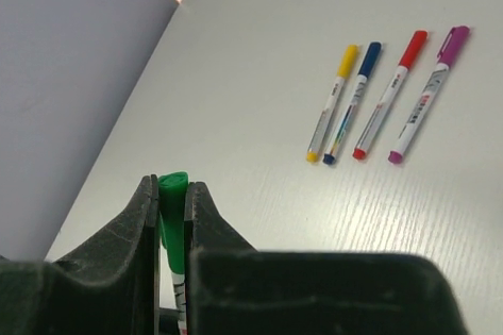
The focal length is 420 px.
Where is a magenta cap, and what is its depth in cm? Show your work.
Pixel: (456, 38)
Edges: (443, 63), (463, 25)
Size in the image = √((463 − 443)² + (63 − 25)²) = 43 px
Actual size ≈ 4.0 cm
Depth = focal length × actual size ÷ size in the image = 420 × 4.0 ÷ 43 = 39.1 cm
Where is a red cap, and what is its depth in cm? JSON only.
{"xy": [418, 38], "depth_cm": 39.7}
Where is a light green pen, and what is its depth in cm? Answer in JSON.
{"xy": [172, 185], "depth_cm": 13.9}
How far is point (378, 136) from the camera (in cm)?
38.4
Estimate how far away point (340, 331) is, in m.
0.035
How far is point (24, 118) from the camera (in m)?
0.747
